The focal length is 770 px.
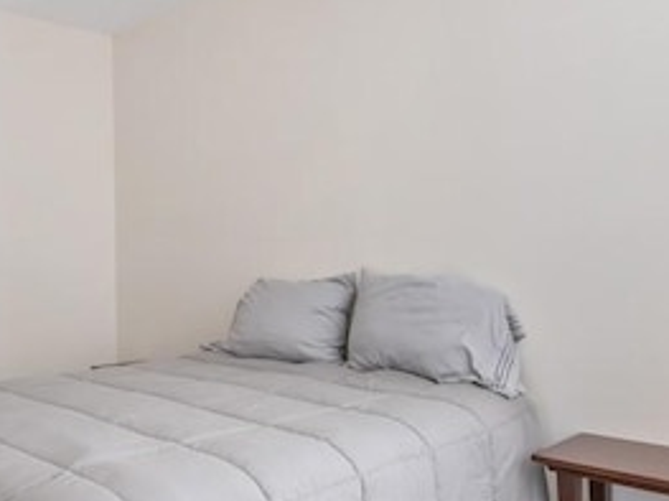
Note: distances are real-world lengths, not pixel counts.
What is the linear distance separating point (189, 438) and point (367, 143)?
1679mm

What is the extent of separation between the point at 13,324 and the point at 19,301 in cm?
12

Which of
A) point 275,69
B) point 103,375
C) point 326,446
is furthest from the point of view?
point 275,69

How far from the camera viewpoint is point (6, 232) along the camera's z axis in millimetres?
3644

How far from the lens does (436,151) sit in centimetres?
299

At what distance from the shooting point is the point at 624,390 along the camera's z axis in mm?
2582

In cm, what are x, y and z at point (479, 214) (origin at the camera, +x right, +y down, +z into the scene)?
(47, -12, 288)

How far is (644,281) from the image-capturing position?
2.56 m

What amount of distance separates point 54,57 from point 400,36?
1903 mm

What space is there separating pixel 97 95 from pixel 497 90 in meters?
2.27

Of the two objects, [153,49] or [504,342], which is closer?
[504,342]

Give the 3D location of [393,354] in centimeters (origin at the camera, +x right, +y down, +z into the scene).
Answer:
(17, 35, 269)

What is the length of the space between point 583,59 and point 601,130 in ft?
0.78

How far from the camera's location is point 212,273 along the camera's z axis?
371 centimetres

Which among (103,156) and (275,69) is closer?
(275,69)

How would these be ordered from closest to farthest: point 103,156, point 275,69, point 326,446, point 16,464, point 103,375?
point 16,464 < point 326,446 < point 103,375 < point 275,69 < point 103,156

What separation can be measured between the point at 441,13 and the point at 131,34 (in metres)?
1.89

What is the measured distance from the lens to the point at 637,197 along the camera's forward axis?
2.57m

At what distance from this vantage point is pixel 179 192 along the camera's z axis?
3857mm

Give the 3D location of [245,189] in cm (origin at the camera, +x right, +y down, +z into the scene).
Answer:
(-43, -28, 357)

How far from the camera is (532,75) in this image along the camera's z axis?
2772mm

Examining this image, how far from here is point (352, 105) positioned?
10.5 feet

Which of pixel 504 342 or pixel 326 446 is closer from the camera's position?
pixel 326 446
